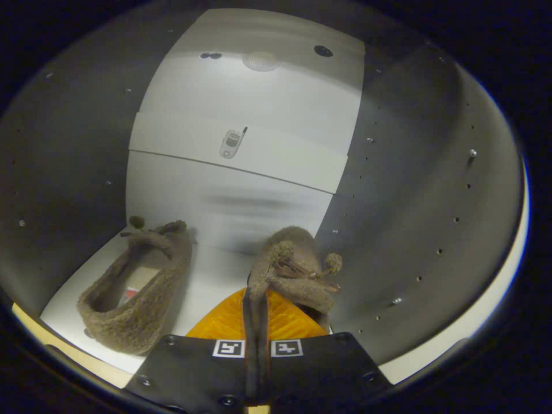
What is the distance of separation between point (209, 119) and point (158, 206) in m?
0.179

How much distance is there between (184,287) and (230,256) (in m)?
0.113

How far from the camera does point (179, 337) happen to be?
2.21 inches

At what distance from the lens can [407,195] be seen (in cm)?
14.7

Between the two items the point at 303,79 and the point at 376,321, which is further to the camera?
the point at 303,79

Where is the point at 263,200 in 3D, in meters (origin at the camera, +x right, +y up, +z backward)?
(-0.020, 0.011, -0.290)

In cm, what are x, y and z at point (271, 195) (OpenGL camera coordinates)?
(-0.7, 2.1, -28.8)

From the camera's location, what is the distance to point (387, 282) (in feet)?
0.453

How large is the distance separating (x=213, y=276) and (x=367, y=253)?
0.637 feet

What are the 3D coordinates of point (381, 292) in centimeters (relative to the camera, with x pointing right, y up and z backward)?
(10.2, -9.0, -13.9)

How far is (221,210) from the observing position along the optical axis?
28.7 cm

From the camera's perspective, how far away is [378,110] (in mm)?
199

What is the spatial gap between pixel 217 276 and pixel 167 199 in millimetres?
162

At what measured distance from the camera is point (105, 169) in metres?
0.178

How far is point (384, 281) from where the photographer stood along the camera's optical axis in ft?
0.467

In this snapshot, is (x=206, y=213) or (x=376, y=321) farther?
(x=206, y=213)

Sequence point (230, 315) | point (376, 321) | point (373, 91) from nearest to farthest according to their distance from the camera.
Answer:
point (230, 315) → point (376, 321) → point (373, 91)

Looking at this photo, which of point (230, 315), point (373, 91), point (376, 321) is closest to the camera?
point (230, 315)

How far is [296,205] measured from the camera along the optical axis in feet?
0.983

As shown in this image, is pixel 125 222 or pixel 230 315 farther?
pixel 125 222

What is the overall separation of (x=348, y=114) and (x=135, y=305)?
37.5 cm

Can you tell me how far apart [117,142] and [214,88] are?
172mm

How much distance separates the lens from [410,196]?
0.468 ft
